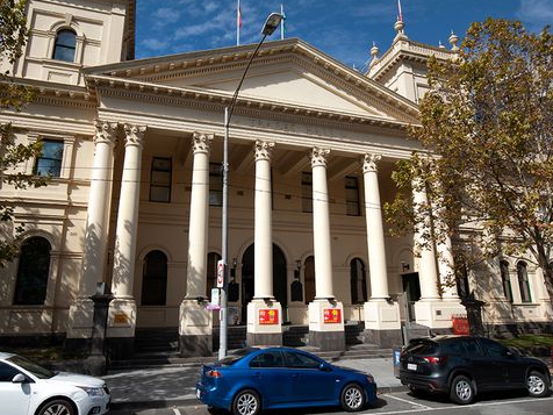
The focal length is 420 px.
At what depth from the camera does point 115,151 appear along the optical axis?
19.5 m

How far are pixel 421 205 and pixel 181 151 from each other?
1253cm

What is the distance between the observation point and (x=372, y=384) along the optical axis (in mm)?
10086

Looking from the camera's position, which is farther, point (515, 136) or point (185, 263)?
point (185, 263)

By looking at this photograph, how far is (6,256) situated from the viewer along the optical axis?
12.9 metres

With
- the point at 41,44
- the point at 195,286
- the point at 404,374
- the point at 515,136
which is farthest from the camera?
the point at 41,44

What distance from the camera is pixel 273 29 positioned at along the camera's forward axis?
471 inches

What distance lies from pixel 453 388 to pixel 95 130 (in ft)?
56.2

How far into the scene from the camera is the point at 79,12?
21.6 m

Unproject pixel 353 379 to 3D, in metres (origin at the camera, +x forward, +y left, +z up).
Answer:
(9.80, -1.76, -3.94)

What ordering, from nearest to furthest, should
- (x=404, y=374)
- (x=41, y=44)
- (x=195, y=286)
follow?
1. (x=404, y=374)
2. (x=195, y=286)
3. (x=41, y=44)

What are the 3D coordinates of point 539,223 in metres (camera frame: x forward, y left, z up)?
(14.53, -8.82, -0.54)

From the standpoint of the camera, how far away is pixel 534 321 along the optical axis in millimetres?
26824

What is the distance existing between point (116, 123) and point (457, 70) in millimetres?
14531

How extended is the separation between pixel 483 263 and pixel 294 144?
14.0 meters

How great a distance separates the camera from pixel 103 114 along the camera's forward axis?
17.9 meters

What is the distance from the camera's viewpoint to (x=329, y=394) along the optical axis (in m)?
9.48

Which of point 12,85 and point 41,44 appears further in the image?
point 41,44

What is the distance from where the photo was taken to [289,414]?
30.8 ft

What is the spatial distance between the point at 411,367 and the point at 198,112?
1398 centimetres

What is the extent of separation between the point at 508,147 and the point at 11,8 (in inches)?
625

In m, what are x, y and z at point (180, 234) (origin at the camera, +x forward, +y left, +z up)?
(22.11, 5.11, -1.41)

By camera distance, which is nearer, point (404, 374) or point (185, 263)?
point (404, 374)
